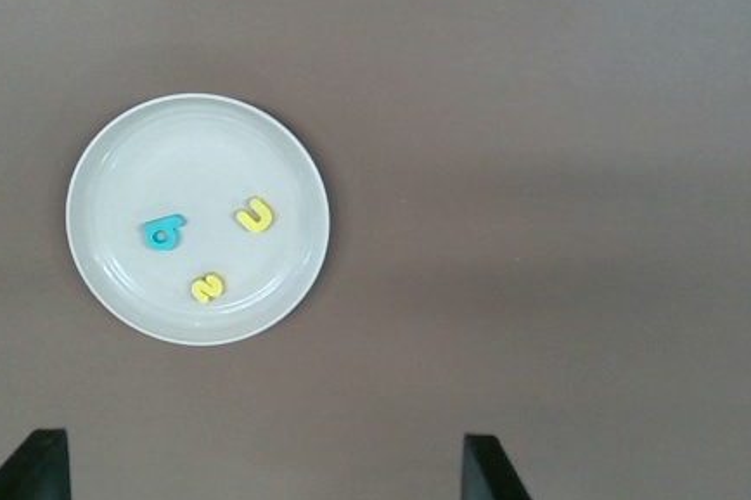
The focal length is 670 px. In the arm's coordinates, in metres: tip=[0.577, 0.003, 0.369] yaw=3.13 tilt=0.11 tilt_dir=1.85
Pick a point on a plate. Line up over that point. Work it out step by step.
Plate: at (198, 215)
Spot straight below the gripper: (281, 178)
Offset right in the image ~ -0.067 m
Offset up in the image ~ -0.030 m
Image right, in the arm's axes = (cos(yaw), sin(yaw)) = (cos(3.13), sin(3.13)) = (-1.000, 0.012)
Image up, in the arm's axes = (-sin(yaw), cos(yaw)) = (-0.012, -1.000)
Move = offset right * image right + offset up * image up = -0.067 * (-1.000, 0.012) + (-0.030) * (-0.012, -1.000) = (0.067, 0.029) m
New position = tip + move = (0.577, 0.003) + (0.067, 0.029) = (0.644, 0.032) m
Length of the move = sqrt(0.067**2 + 0.029**2) = 0.073 m
Lined up to begin with (within 0.02 m)? 0.073 >= 0.02, so no
